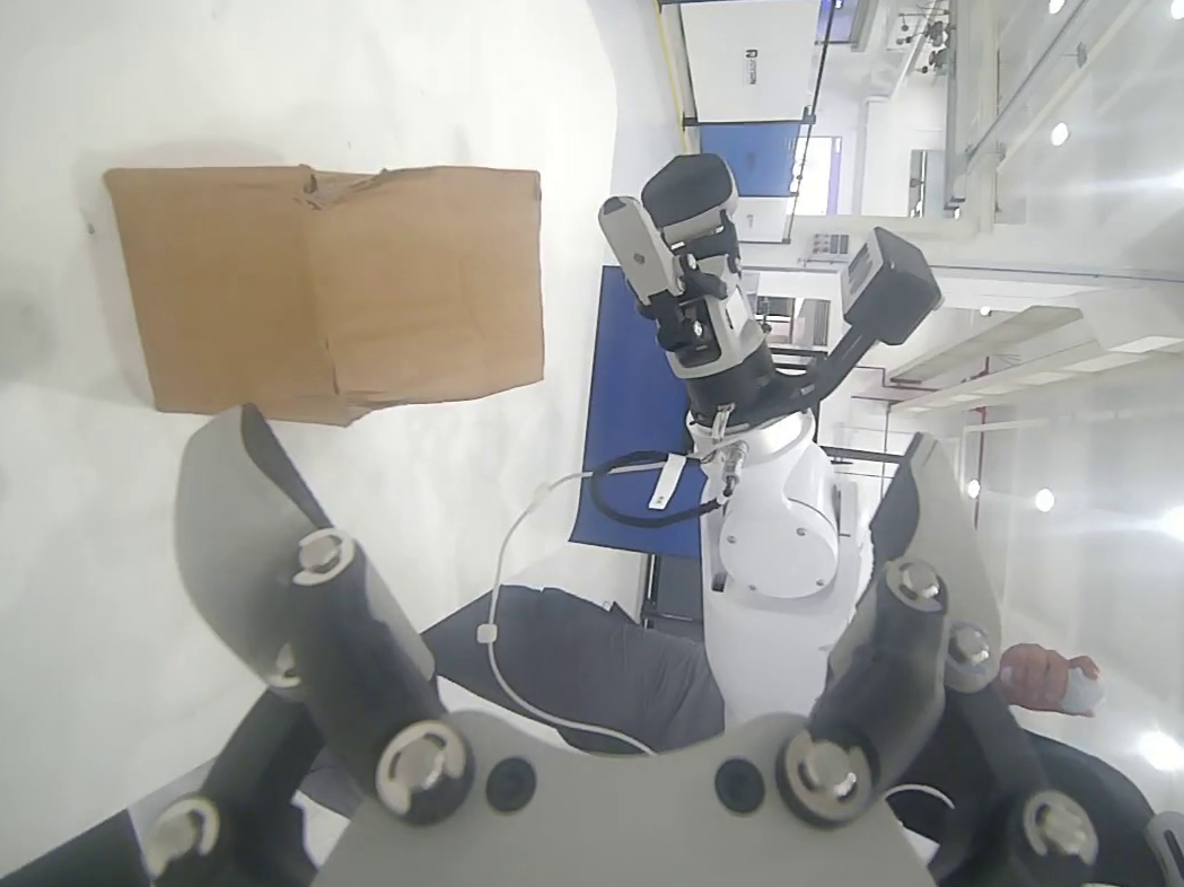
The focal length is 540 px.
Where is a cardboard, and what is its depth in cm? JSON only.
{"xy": [299, 293], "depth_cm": 15.7}
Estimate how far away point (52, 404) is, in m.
0.150
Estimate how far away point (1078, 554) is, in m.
5.367
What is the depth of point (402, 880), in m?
0.051
